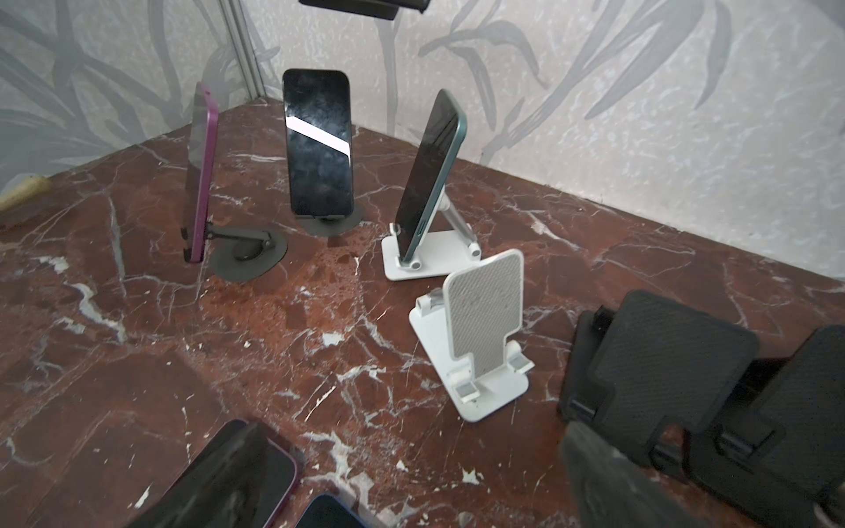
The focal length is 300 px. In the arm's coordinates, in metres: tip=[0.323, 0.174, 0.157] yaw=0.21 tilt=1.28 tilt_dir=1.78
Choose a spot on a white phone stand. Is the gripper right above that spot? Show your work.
White phone stand: at (412, 269)
Spot straight below the gripper: (411, 521)
Error right in the image ≈ -0.002 m
Error up in the image ≈ 0.196 m
Image right, in the arm's axes = (cos(yaw), sin(yaw)) = (cos(0.21), sin(0.21)) = (0.978, 0.208)
Image up, in the arm's axes = (-sin(yaw), cos(yaw)) = (-0.208, 0.978)
Move = error right × image right + error up × image up = -0.002 × (0.978, 0.208) + 0.196 × (-0.208, 0.978) = (-0.043, 0.191) m
Target = tip + move = (0.323, 0.174) + (-0.043, 0.191) = (0.280, 0.365) m
Length of the move = √((-0.043)² + 0.191²) = 0.196 m
Lined up (within 0.02 m)? 0.196 ≥ 0.02, so no
